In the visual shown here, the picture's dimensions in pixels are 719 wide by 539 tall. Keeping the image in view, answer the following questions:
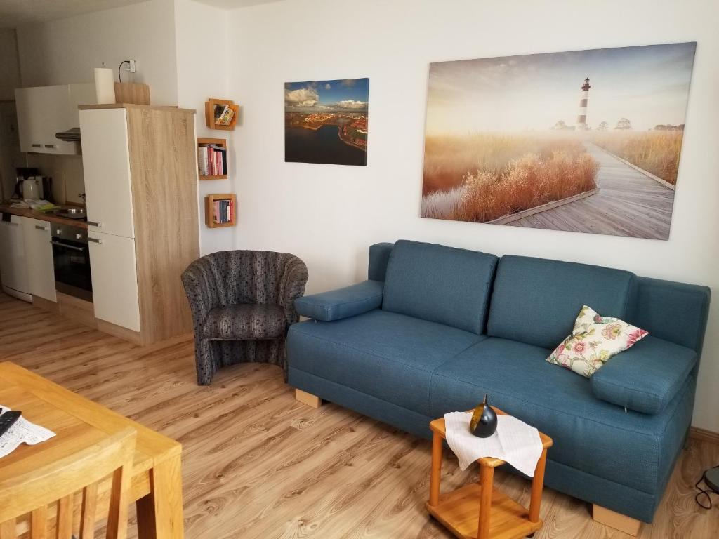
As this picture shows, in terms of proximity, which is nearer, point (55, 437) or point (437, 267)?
point (55, 437)

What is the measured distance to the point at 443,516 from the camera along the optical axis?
7.12 feet

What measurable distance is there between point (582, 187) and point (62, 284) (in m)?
4.08

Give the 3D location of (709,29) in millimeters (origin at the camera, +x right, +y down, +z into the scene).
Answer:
(1636, -1124, 2557)

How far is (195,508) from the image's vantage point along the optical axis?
7.41 feet

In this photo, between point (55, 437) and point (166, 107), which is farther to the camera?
point (166, 107)

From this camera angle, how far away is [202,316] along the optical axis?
3.31m

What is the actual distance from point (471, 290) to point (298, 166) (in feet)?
5.93

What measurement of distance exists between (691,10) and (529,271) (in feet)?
4.73

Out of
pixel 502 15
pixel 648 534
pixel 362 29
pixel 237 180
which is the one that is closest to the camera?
pixel 648 534

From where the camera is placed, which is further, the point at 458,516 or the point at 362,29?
the point at 362,29

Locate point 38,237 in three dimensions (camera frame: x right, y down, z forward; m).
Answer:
(-2.75, -0.27, 4.68)

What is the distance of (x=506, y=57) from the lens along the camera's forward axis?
3.10 m

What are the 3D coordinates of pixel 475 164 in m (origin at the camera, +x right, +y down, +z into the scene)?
(0.70, -0.63, 3.30)

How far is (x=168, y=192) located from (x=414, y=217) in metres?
1.79

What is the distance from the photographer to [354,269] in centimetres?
401

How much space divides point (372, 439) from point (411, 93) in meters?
2.14

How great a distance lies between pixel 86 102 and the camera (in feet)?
14.3

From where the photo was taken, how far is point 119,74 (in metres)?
4.41

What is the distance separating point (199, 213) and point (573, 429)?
312 cm

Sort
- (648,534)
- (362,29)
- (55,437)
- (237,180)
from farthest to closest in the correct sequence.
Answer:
(237,180)
(362,29)
(648,534)
(55,437)

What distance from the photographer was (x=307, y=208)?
4195mm

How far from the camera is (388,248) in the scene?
11.8 ft
